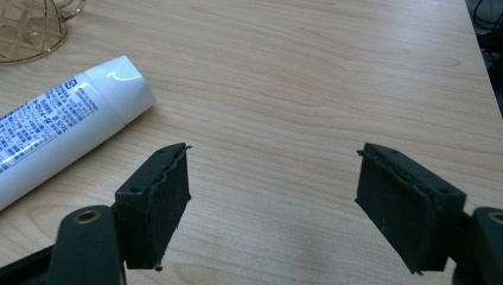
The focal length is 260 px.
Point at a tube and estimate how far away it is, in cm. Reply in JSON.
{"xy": [67, 121], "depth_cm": 13.7}
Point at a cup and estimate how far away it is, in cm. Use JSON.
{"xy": [33, 19], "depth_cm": 19.7}
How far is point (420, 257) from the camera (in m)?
0.067
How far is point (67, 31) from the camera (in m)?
0.234
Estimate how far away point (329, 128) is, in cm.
17.7
